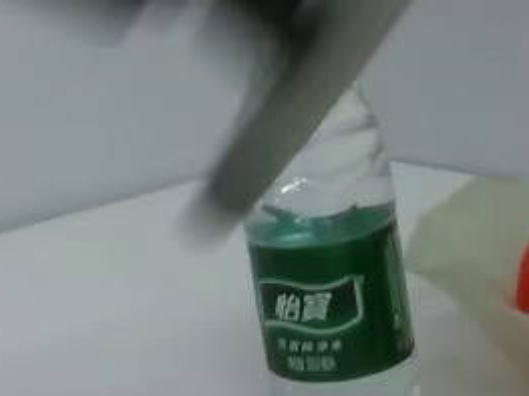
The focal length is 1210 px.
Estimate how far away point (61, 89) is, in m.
0.946
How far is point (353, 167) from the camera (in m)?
0.448
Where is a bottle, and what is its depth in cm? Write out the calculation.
Position in the image: (322, 228)
Opposite edges: (254, 279), (401, 259)
Size in pixels = √((401 - 254)² + (279 - 259)²) = 148 px
Physical size ≈ 5.6 cm
Distance = focal length · physical size / size in pixels = 1210 · 5.6 / 148 = 45.8 cm
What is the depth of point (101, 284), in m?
0.745
